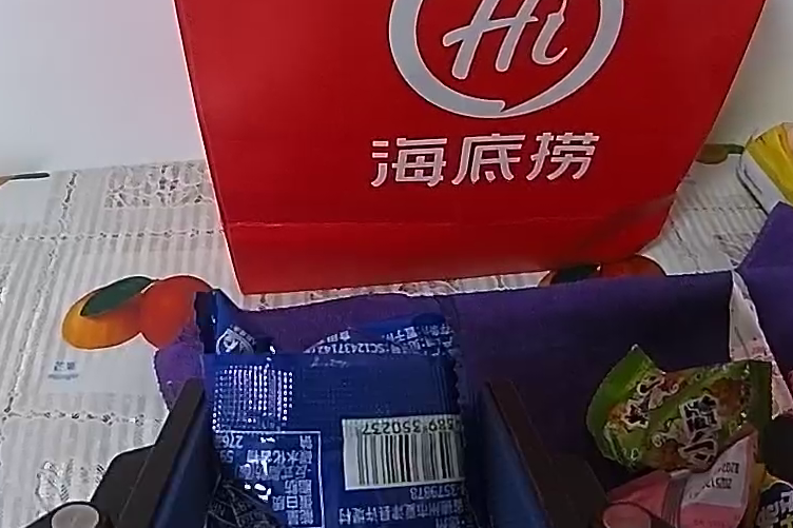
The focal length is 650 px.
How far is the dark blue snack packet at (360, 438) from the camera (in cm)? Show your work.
Real size ≈ 4.3 cm
Edges: (212, 433), (468, 442)
Apparent size = √((468 - 212)² + (442 - 433)²) = 256 px
Distance = focal length × real size / apparent size = 650 × 4.3 / 256 = 10.9 cm
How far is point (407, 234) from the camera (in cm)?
29.5
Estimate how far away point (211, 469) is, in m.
0.10
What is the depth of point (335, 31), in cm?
21.0
